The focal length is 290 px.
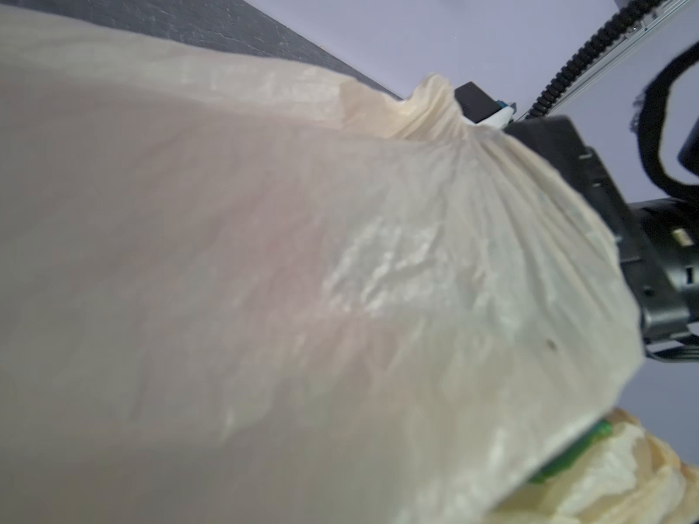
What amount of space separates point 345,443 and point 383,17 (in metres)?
0.650

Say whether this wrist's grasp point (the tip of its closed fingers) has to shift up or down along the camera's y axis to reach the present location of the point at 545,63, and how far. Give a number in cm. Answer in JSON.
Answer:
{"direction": "up", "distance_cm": 48.1}

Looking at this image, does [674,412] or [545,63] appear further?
[545,63]

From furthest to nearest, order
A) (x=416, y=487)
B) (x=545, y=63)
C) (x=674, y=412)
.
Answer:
(x=545, y=63) > (x=674, y=412) > (x=416, y=487)

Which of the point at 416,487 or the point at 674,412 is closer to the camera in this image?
the point at 416,487

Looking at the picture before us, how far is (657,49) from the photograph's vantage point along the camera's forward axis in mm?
579

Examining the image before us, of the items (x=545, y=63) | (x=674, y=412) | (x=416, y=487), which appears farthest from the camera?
(x=545, y=63)

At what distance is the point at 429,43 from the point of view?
0.581m

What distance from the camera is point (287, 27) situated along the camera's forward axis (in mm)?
506

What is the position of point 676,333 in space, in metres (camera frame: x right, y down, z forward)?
(0.089, 0.018, 0.075)

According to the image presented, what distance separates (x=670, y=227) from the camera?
11.2cm

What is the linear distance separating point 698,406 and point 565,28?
2.387 feet

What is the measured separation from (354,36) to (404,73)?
137 millimetres

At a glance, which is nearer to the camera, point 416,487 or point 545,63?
point 416,487

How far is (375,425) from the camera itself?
71 mm

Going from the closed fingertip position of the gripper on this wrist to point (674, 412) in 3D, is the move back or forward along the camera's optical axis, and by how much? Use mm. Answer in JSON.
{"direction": "forward", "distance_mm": 422}

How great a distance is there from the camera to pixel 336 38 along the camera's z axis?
0.544 meters

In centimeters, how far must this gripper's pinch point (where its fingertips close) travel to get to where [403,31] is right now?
66.0

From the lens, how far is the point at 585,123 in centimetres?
67.3

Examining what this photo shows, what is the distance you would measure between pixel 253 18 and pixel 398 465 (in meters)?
0.568

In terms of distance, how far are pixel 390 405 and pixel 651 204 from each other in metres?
0.144

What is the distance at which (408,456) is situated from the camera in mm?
67

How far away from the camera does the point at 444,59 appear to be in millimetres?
614

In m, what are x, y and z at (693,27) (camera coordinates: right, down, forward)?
(0.679, -0.433, 0.539)

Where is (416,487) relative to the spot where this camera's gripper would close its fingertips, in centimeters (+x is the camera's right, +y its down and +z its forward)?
(1.0, -0.4, -3.0)

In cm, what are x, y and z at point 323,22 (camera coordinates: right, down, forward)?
(-4.4, -39.7, 52.1)
